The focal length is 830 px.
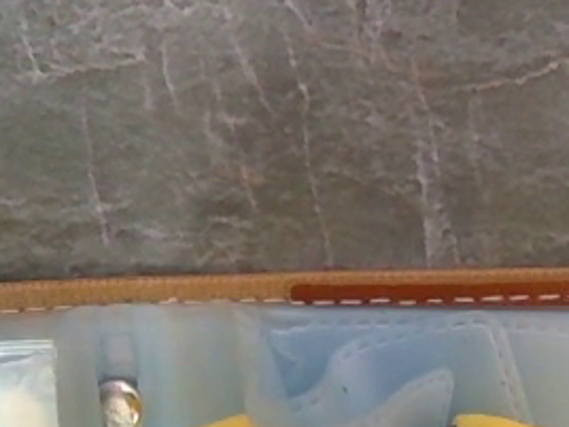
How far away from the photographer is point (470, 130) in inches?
3.43

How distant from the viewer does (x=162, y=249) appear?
0.097m

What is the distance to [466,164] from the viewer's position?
88 mm

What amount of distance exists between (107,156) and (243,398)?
31 mm

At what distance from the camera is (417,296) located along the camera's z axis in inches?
3.65

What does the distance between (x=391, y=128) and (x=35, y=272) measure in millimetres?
45

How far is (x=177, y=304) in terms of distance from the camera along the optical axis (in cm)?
9.7

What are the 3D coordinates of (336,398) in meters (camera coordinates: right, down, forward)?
(0.006, 0.019, 0.088)

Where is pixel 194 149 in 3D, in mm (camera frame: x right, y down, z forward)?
(-10, -7, 93)

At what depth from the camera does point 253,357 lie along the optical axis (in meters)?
0.093

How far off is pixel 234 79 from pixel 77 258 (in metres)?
0.028

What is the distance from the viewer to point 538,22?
82 millimetres

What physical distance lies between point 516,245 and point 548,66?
2.0 centimetres

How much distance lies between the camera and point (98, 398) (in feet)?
0.304

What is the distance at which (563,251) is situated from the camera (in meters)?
0.089

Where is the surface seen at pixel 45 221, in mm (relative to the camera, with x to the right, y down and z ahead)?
(-27, 1, 99)

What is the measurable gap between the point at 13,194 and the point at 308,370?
3.9 cm

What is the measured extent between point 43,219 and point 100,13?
2.5 cm
